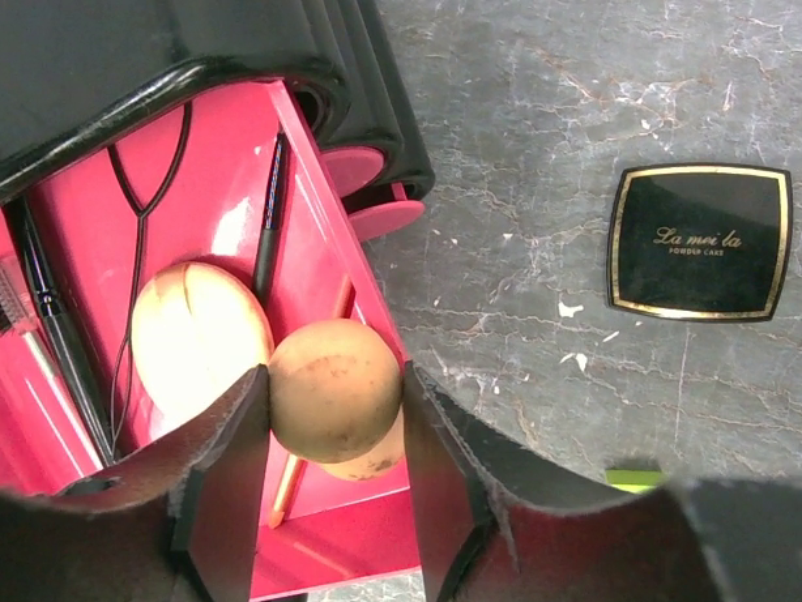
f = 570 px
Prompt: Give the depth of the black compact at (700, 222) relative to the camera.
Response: About 23.4 cm.

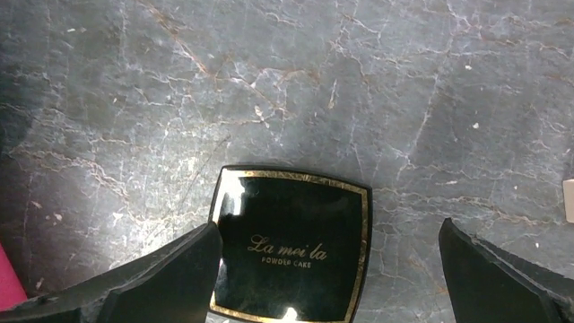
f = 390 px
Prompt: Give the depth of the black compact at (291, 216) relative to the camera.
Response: About 15.5 cm.

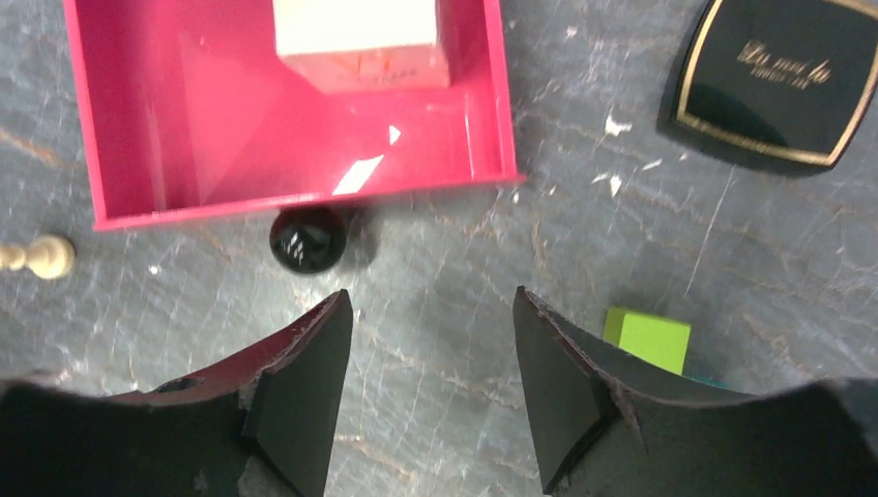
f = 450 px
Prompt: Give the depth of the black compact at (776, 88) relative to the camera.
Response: About 16.6 cm.

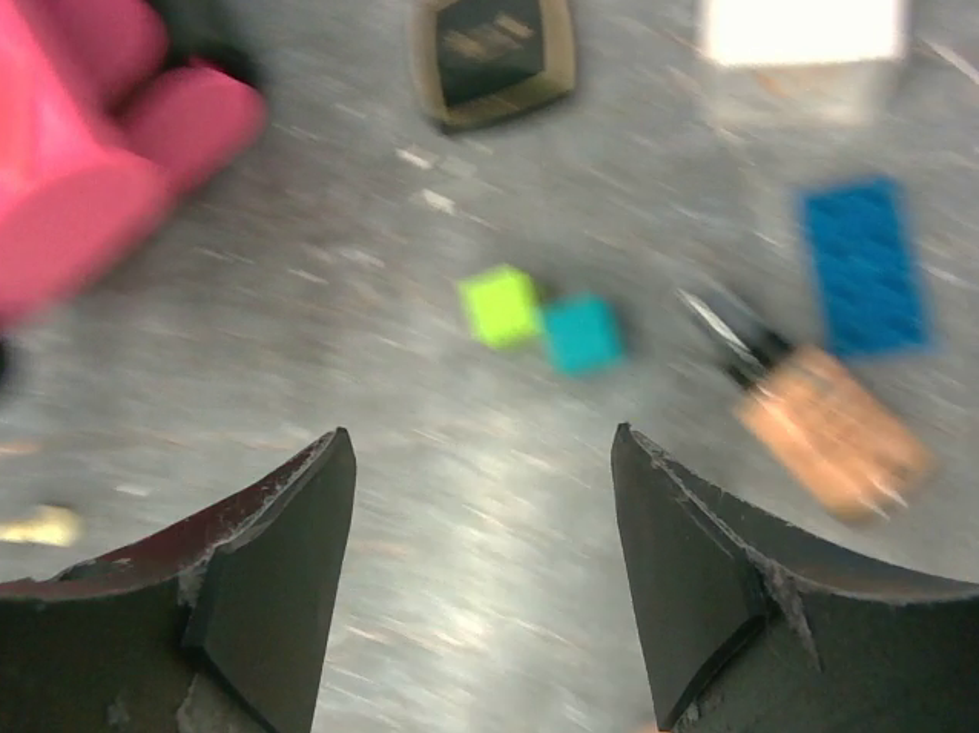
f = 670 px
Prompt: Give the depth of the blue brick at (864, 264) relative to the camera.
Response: About 23.4 cm.

